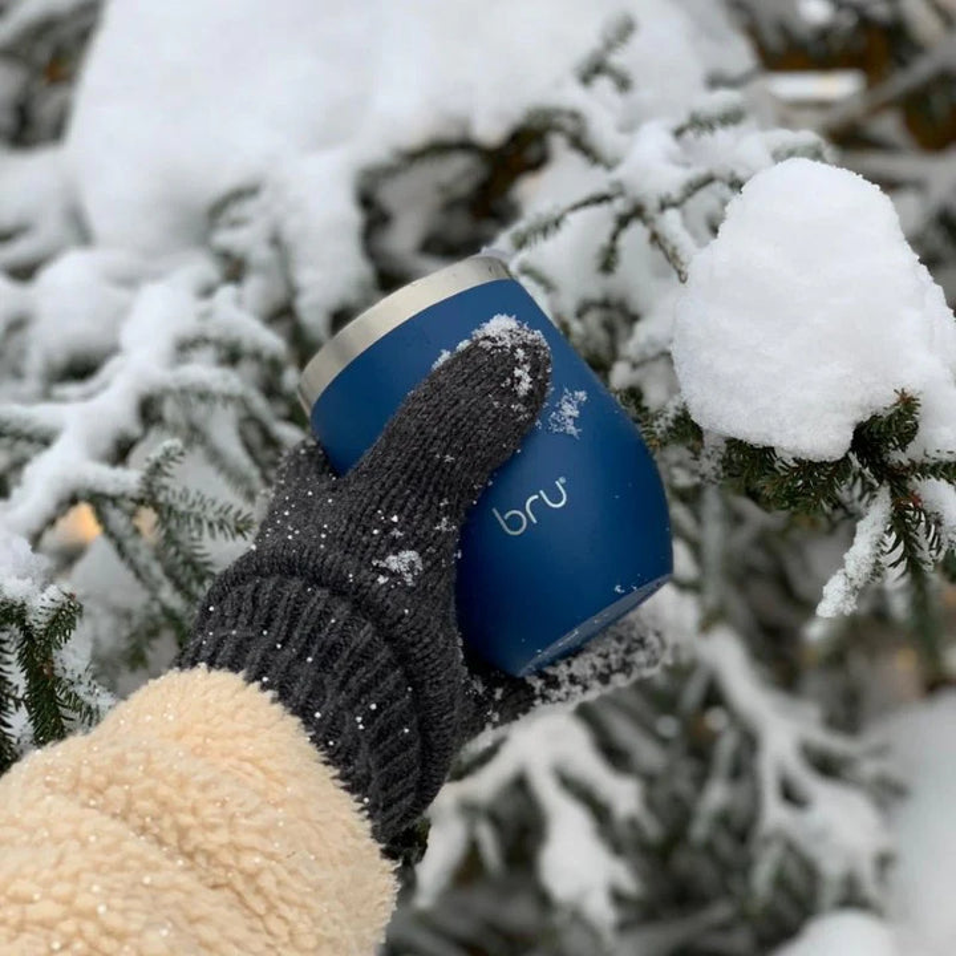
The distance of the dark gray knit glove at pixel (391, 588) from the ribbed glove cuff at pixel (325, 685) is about four centimetres.
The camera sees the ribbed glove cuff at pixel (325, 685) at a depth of forty-nine centimetres.
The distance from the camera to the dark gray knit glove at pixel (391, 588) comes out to fifty centimetres.
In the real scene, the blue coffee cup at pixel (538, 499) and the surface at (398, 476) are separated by five centimetres, point to point.
